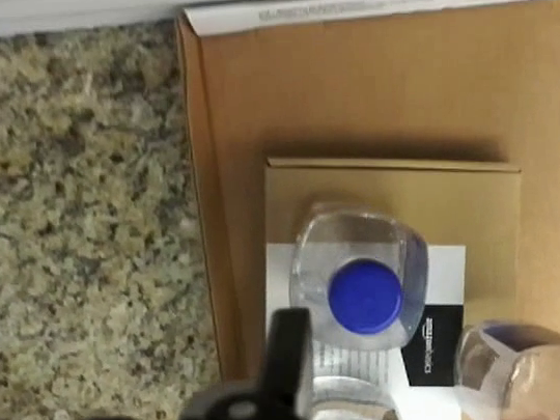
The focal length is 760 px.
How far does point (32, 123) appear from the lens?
20.39 inches

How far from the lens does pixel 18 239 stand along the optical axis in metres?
0.520

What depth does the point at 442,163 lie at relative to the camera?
1.561ft

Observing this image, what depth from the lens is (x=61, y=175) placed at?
0.518 metres

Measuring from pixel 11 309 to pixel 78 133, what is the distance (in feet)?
0.405

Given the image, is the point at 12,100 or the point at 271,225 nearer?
the point at 271,225

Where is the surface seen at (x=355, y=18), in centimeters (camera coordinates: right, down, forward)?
(4.9, -12.2, 49.5)

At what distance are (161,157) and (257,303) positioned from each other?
0.374 ft

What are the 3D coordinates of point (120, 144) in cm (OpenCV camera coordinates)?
(-10.1, -4.1, 51.5)

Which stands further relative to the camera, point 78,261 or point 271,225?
point 78,261

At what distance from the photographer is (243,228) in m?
0.507

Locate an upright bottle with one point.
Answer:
[360,235]

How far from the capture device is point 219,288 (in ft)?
1.614

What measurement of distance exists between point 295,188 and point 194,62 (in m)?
0.099

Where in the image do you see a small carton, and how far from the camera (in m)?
(479, 215), 0.476 m

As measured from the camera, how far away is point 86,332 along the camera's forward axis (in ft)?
1.703

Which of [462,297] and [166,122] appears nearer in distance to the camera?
[462,297]

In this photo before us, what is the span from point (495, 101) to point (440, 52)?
1.91 inches

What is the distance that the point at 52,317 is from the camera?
52.0 centimetres
